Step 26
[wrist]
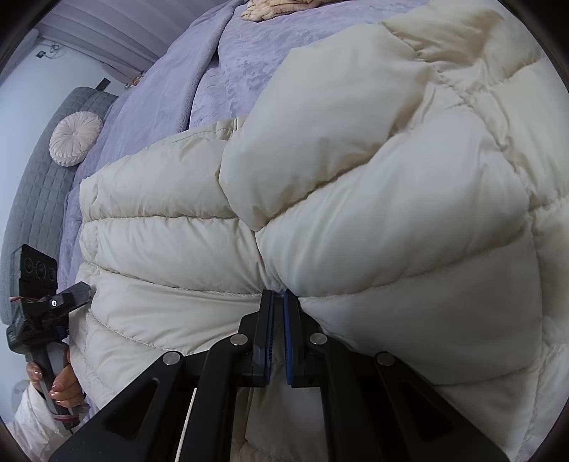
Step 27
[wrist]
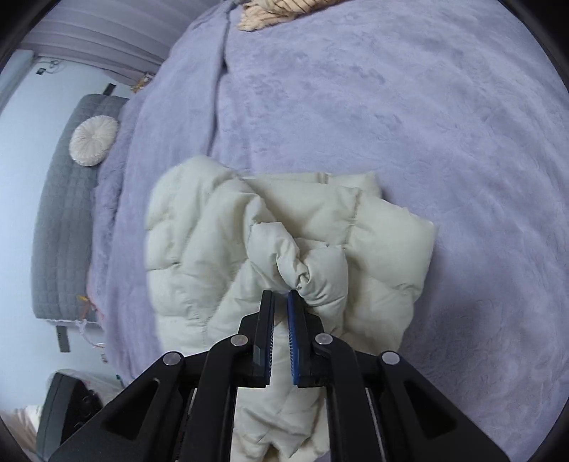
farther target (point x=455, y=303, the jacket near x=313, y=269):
Point x=455, y=303.
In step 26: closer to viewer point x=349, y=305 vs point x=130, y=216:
Point x=349, y=305.
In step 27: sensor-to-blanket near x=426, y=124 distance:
14.1 cm.
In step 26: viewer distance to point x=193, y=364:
6.1 cm.
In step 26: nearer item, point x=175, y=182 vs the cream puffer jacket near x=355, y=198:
The cream puffer jacket near x=355, y=198.
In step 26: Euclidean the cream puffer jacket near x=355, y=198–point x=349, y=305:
3.8 cm.
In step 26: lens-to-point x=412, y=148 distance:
5.2 cm.
